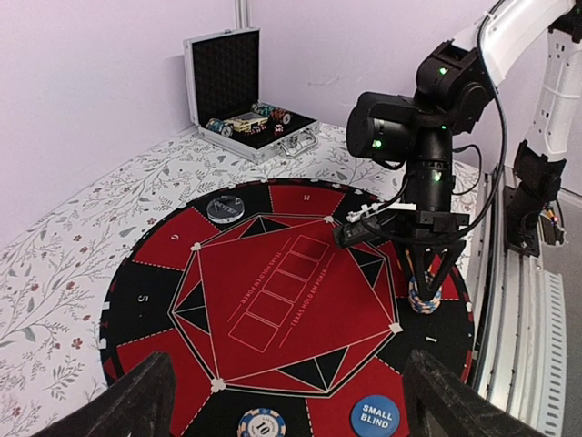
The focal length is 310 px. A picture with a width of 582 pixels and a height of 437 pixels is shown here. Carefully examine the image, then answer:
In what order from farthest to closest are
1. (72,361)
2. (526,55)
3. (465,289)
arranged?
(526,55) > (465,289) > (72,361)

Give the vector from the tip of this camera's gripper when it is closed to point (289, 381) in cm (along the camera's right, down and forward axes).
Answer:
(0.1, 11.7, 18.8)

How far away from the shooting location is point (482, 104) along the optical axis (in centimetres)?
26.6

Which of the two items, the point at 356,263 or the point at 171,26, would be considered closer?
the point at 356,263

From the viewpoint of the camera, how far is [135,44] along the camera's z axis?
54.0cm

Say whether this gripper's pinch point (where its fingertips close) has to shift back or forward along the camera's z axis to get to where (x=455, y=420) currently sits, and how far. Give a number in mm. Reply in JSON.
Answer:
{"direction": "back", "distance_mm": 36}

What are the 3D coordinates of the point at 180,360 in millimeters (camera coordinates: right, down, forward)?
(-116, 158, 297)

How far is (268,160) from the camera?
2.042ft

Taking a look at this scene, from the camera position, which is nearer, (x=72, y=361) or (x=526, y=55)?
(x=72, y=361)

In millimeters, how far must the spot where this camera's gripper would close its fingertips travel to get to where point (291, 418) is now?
212

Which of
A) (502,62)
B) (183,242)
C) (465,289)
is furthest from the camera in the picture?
(183,242)

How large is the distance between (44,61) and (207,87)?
368 mm

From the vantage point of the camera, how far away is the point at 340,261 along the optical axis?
40.8cm

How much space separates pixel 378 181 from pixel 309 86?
1.294ft

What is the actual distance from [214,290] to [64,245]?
0.30 m

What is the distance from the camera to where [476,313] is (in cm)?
33.4

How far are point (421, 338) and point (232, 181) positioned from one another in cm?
41.2

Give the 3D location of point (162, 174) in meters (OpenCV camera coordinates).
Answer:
(-0.255, -0.081, 0.593)

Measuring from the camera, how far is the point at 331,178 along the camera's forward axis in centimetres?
56.8

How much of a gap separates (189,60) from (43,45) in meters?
0.31

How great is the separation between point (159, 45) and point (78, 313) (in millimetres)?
575

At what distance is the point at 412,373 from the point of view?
0.283 feet

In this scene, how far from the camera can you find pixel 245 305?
0.36 meters

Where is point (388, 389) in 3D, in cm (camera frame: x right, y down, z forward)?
(10.2, 17.7, 27.0)

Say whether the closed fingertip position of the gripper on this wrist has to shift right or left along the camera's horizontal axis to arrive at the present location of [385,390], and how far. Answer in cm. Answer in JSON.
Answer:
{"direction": "right", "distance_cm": 9.8}

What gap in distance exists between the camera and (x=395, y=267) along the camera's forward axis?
39.8 centimetres

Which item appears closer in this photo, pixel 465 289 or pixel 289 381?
pixel 289 381
